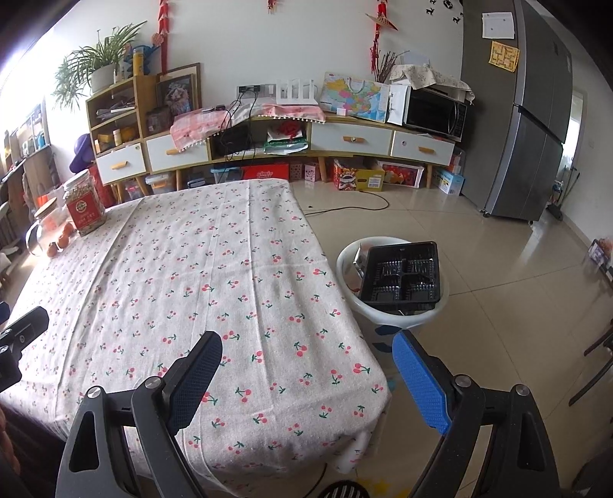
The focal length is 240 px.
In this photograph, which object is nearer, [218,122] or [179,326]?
[179,326]

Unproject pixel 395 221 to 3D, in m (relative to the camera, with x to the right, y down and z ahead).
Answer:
(0.423, -0.235, 1.069)

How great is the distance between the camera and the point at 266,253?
1.158ft

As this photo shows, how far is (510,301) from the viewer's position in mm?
708

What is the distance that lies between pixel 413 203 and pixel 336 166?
1.620ft

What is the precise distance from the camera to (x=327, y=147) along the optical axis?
116.5 centimetres

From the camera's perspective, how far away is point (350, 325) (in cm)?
26.7

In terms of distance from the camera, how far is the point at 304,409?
0.189m

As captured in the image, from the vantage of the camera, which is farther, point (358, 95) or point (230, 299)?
point (358, 95)

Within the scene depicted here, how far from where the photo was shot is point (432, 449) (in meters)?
0.377

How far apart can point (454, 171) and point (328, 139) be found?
3.149 ft

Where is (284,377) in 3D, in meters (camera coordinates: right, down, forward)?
(-0.023, 0.105, 0.213)

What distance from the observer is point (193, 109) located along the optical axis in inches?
42.34

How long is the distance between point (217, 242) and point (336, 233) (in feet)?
2.158

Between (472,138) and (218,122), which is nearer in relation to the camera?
(218,122)

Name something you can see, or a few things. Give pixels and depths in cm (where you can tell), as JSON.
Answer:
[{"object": "low cabinet", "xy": [268, 138], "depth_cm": 114.9}, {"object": "white trash bin", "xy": [386, 317], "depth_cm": 28.9}, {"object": "black plastic food tray", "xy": [402, 274], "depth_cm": 33.1}, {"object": "grey fridge", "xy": [533, 115]}]

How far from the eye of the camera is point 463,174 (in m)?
1.344

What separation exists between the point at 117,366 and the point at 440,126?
1683 mm
